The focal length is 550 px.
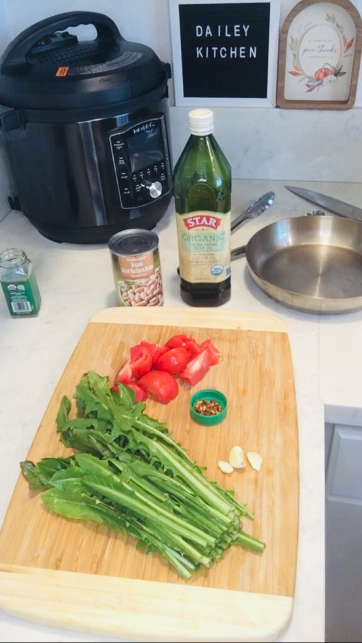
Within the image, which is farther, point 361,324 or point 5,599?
point 361,324

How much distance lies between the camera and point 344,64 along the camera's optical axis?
1.07m

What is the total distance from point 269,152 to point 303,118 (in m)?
0.10

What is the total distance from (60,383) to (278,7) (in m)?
0.81

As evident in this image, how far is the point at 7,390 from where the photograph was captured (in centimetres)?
77

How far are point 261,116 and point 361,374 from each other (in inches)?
25.5

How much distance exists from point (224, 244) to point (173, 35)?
54 cm

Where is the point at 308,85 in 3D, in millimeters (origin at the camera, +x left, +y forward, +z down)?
(-254, 1100, -470)

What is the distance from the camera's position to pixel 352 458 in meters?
0.79

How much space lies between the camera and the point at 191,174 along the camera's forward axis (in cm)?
78

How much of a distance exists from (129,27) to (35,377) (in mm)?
759

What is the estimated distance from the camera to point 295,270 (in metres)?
0.95

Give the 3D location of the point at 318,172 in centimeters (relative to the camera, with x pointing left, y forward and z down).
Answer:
(-30, 121, -32)

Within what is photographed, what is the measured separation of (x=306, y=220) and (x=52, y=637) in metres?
0.76

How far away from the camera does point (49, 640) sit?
0.52m

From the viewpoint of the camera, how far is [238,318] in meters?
0.84

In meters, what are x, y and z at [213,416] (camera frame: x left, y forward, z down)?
(-0.04, 0.68, 0.12)

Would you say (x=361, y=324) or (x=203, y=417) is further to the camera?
(x=361, y=324)

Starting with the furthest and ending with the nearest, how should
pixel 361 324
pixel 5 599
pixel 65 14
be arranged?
pixel 65 14 > pixel 361 324 > pixel 5 599

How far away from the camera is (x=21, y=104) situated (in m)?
0.89

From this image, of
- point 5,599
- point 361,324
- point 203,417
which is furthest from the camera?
point 361,324

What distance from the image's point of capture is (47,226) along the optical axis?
102 cm

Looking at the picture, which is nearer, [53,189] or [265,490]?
[265,490]
